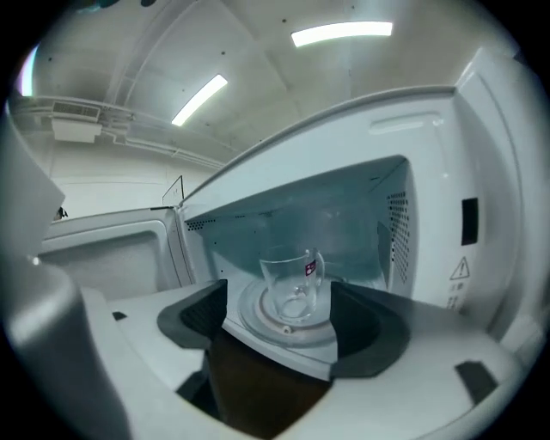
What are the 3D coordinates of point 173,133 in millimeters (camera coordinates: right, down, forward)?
(-2536, -2089, 2272)

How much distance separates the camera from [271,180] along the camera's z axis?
8.6 cm

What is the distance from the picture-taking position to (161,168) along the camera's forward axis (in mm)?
2370

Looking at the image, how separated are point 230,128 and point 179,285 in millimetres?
4429

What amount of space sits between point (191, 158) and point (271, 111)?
8.116 ft

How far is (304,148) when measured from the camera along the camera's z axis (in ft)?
0.227

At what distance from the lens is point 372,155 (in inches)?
2.03

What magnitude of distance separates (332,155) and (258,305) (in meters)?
0.250

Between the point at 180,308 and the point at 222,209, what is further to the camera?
the point at 222,209

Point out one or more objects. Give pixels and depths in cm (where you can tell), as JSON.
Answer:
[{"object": "round turntable", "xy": [254, 320], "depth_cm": 17.2}, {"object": "clear glass cup", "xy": [295, 286]}]

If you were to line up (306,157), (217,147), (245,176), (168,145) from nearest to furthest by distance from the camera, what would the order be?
(306,157), (245,176), (168,145), (217,147)

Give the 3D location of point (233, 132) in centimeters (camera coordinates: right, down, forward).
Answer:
(-142.2, -276.3, 353.4)

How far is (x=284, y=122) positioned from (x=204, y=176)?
117.33 inches

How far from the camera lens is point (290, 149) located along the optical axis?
0.074 meters

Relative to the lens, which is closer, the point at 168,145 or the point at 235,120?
the point at 168,145

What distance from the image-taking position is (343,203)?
0.991 ft

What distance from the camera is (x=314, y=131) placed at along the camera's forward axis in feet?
0.209

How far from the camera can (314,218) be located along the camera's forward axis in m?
0.353
